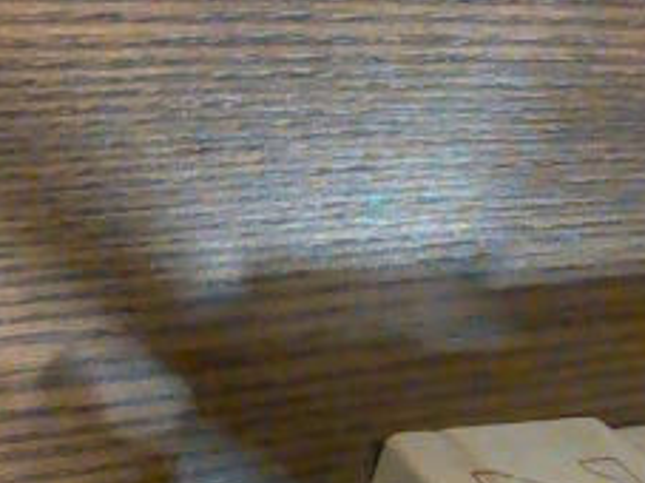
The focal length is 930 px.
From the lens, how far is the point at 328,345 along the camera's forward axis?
96 millimetres

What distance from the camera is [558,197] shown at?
0.330 feet

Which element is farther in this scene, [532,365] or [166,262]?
[532,365]

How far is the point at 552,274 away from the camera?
10.4 cm

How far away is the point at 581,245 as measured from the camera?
10.4cm

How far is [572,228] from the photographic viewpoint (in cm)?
10.3

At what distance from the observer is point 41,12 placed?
73 millimetres

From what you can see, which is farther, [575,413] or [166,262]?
[575,413]

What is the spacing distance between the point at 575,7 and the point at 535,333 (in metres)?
0.036

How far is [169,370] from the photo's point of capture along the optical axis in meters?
0.089

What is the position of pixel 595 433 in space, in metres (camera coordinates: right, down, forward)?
(0.031, 0.022, 0.110)

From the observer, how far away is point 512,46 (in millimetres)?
92

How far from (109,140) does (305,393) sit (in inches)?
1.36

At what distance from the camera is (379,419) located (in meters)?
0.102

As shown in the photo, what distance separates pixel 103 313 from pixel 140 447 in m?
0.015

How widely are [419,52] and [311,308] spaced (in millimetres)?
27

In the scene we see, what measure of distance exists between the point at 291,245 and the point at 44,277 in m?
0.024

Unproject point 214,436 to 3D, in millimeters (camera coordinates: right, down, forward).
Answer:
(-11, 20, 94)

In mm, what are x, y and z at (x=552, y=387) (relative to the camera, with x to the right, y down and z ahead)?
(27, 17, 110)

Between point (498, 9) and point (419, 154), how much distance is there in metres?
0.016
